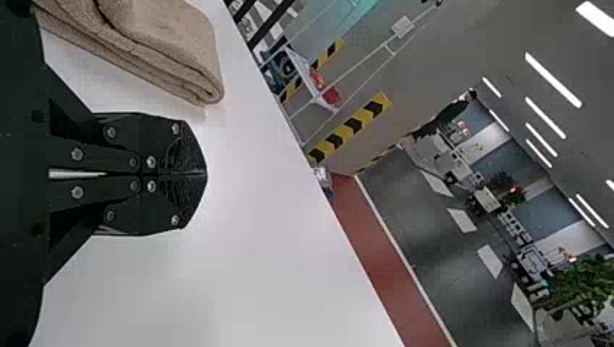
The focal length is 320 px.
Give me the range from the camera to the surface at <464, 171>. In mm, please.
8756mm or so.

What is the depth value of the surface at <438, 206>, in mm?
Around 5792mm.

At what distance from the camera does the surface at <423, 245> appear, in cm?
Its depth is about 375.5cm.

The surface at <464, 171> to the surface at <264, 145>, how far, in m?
Around 9.357m.

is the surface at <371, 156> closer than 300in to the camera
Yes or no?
yes

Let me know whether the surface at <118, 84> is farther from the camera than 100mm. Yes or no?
yes

